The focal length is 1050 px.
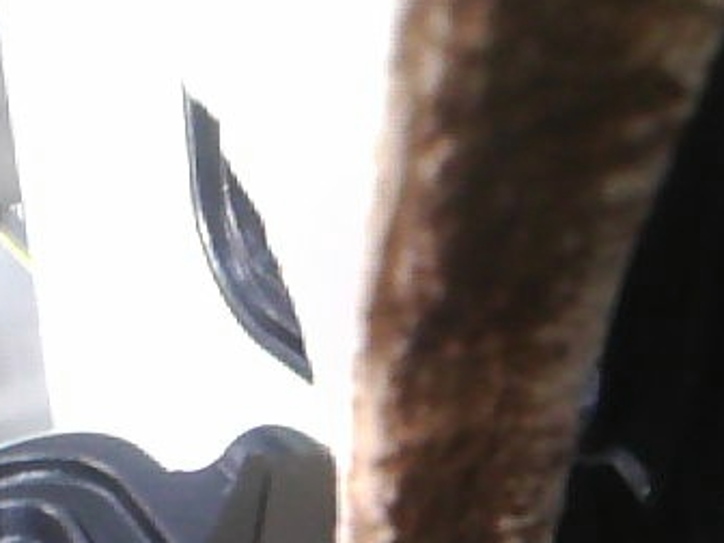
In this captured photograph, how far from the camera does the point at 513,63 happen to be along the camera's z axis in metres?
0.06

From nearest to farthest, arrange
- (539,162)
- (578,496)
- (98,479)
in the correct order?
(539,162), (578,496), (98,479)

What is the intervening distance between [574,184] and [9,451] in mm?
164

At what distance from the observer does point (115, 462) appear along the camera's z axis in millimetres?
194

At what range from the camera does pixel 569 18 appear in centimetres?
6.1

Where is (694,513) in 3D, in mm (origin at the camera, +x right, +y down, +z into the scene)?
(36, 26, 112)

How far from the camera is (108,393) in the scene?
0.47 m

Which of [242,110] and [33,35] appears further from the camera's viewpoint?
[33,35]

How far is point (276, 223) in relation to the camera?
0.11m

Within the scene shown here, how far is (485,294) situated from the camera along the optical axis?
7.0 centimetres

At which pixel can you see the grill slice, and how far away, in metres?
(533, 231), 0.068 metres

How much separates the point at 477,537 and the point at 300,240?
0.03 m

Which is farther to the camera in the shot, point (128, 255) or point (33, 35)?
point (33, 35)

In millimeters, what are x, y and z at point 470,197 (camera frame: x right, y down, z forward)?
(7, -5, 66)

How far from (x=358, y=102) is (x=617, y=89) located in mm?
17

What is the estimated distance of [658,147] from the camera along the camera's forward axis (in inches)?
2.64

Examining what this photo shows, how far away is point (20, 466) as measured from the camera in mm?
200

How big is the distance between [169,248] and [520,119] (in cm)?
32.2
